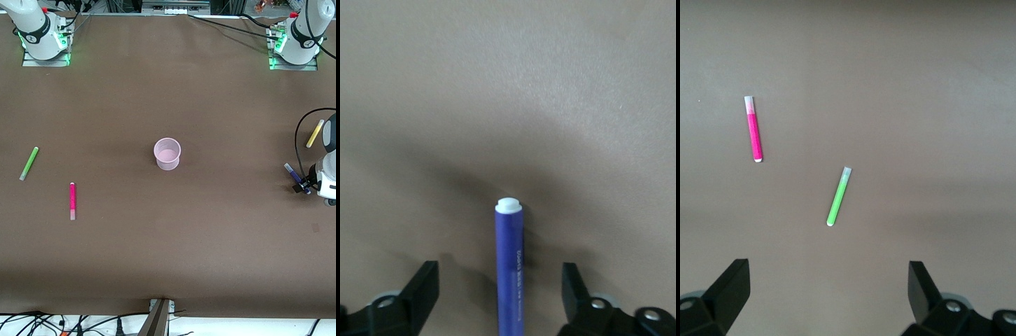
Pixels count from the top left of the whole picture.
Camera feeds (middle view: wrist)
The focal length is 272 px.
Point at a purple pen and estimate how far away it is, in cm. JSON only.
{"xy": [509, 269], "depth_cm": 15.0}
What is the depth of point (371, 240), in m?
0.165
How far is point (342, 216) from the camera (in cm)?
16.3
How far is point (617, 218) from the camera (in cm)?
15.4
